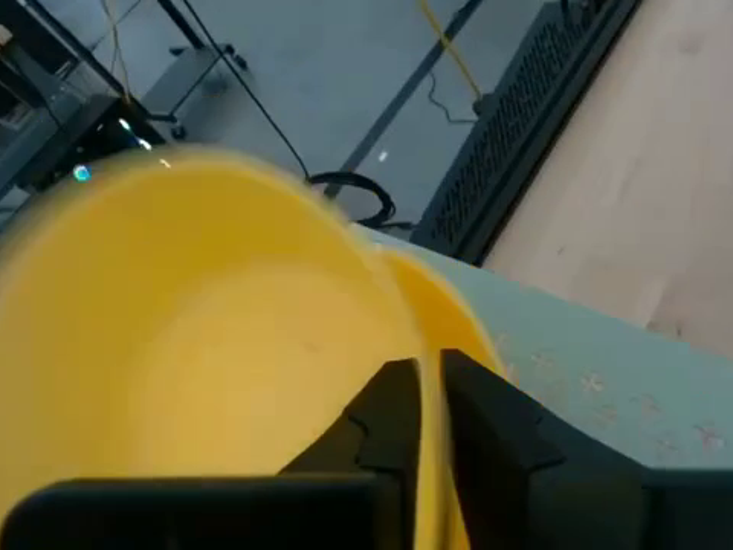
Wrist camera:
est. distance the surface at (463, 49) to the surface at (278, 63) (metres)	1.04
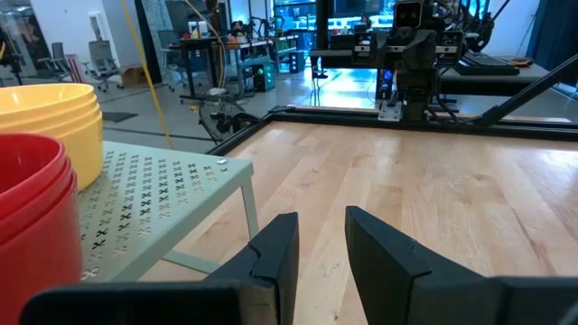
est. distance the surface at (116, 49) to the surface at (425, 54) (metres)	5.42
